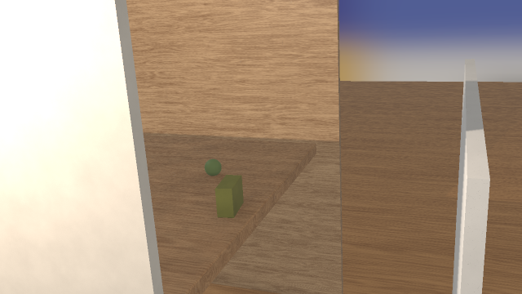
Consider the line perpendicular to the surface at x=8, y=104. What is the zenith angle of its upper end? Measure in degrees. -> ~90 deg
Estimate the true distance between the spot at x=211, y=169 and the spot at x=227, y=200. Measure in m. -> ~0.217 m
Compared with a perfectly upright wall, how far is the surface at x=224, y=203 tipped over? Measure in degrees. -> ~0 deg
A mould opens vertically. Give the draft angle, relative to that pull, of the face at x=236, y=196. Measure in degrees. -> ~0 deg
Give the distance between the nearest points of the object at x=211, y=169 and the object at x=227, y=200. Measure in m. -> ~0.142 m
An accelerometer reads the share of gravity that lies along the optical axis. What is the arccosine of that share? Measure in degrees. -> ~73 deg
